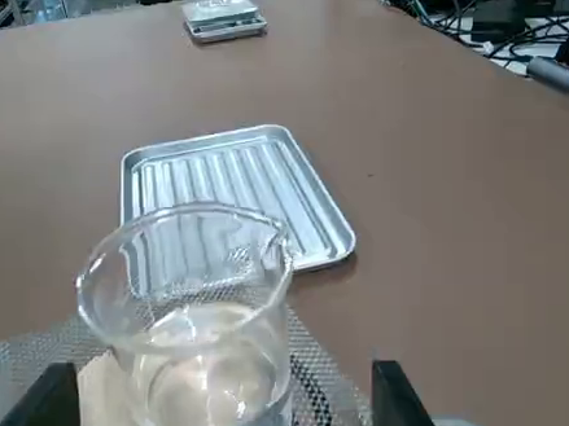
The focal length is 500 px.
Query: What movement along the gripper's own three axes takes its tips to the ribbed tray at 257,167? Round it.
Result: 1 cm to the right, then 3 cm up, then 40 cm forward.
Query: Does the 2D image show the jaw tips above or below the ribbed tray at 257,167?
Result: Below.
